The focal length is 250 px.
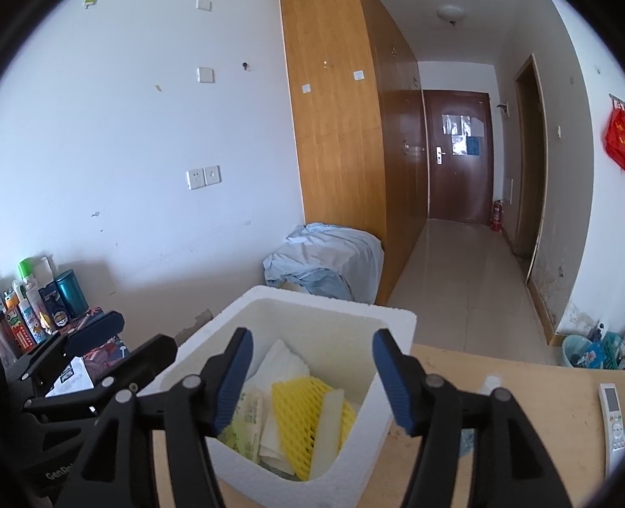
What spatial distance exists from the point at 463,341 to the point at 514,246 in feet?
5.81

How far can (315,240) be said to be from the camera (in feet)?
4.98

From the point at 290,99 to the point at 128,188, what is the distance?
1180mm

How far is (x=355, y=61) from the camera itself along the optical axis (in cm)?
112.5

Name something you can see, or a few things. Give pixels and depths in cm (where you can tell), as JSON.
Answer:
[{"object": "foam box", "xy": [397, 317], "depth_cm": 19.4}, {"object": "white foam strip", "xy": [327, 427], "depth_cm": 17.5}, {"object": "yellow foam net", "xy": [299, 414]}]

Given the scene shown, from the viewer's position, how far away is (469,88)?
2.45 meters

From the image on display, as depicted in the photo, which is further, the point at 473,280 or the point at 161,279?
the point at 473,280

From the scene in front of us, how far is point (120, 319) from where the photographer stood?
5.92 inches

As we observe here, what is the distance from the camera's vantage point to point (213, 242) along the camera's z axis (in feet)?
3.67

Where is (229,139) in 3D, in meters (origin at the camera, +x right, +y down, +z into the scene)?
(-0.412, -0.575, 1.103)

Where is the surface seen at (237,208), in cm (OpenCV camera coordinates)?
(-38.5, -23.6, 122.2)

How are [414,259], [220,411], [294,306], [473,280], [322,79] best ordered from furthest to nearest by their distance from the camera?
[414,259] → [473,280] → [322,79] → [294,306] → [220,411]

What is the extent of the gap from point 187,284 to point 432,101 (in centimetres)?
379.1

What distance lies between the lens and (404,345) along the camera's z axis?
0.534 ft

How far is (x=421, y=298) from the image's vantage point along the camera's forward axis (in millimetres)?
1712

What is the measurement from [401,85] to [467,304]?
186.6cm

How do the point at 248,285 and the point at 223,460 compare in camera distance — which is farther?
the point at 248,285

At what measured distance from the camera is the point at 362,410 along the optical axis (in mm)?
119
